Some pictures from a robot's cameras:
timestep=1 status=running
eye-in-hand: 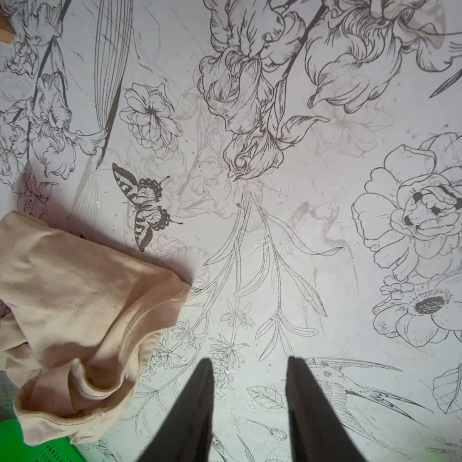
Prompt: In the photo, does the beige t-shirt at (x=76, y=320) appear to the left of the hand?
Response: Yes.

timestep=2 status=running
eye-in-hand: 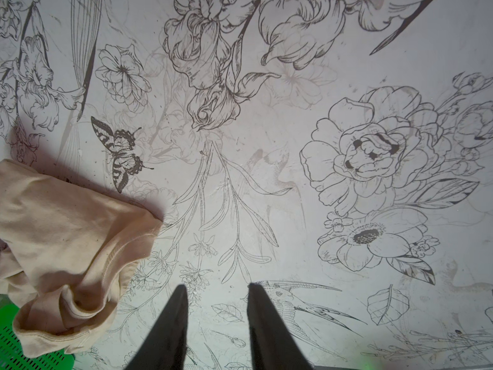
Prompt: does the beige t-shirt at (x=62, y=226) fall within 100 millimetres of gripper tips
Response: No.

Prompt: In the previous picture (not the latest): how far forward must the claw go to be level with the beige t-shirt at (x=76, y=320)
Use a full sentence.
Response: Projected onto the approach axis, the distance from the fingertips to the beige t-shirt at (x=76, y=320) comes to 136 millimetres.

